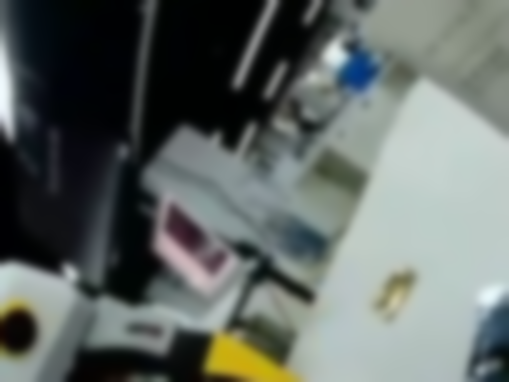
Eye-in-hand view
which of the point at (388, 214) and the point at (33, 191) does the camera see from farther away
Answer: the point at (33, 191)
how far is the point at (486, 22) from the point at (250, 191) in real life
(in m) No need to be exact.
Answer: approx. 4.16 metres
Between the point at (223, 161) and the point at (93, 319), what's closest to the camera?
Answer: the point at (93, 319)
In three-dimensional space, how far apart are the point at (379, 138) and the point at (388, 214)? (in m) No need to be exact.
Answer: approx. 2.35 metres
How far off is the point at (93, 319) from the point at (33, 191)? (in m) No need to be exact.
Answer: approx. 0.86 metres
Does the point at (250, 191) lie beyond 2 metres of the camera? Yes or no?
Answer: yes
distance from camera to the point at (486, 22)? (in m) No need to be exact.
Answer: approx. 0.11 metres
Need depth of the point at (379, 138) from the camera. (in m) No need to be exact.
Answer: approx. 2.79 metres
